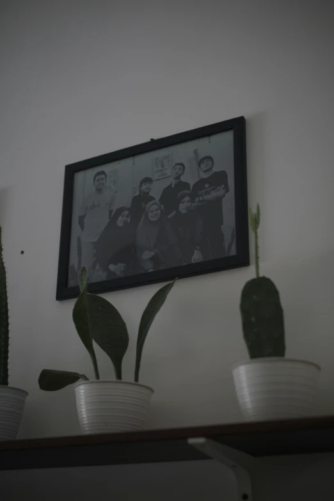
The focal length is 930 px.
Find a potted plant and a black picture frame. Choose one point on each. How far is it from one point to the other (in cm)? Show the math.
Potted plant: at (267, 354), depth ~ 134.9 cm
Black picture frame: at (176, 270), depth ~ 161.4 cm
Gap across the image ~ 17.4 cm
Depth gap = 161.4 - 134.9 = 26.5 cm
Straight-line distance = sqrt(gap across the image**2 + depth gap**2) = sqrt(17.4**2 + 26.5**2) = 31.7 cm
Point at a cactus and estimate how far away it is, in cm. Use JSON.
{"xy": [262, 310], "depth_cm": 136.8}
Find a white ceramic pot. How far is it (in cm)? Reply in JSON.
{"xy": [276, 388], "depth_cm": 132.3}
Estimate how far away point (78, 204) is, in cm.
179.4
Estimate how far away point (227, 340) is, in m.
1.540
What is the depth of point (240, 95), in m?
1.702
